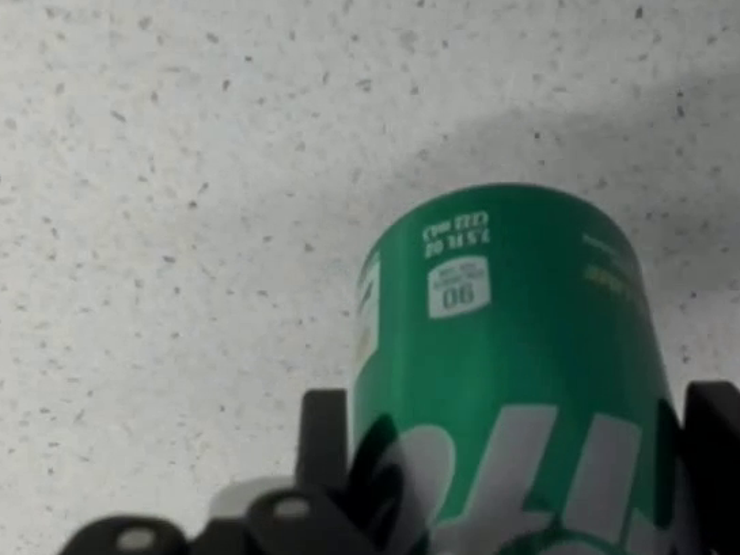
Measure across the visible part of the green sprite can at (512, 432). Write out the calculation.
True size: about 4.7 cm
Endpoints: (392, 456), (669, 402)
Size in pixels = sqrt((669 - 392)^2 + (456 - 402)^2) = 282 px
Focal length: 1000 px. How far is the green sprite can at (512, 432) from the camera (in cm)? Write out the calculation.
Distance = focal length * true size / size in pixels = 1000 * 4.7 / 282 = 16.7 cm
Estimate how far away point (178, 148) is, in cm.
25.8
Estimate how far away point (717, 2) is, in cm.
22.6
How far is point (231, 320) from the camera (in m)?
0.295
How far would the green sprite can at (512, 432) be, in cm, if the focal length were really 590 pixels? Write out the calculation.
Distance = focal length * true size / size in pixels = 590 * 4.7 / 282 = 9.8 cm
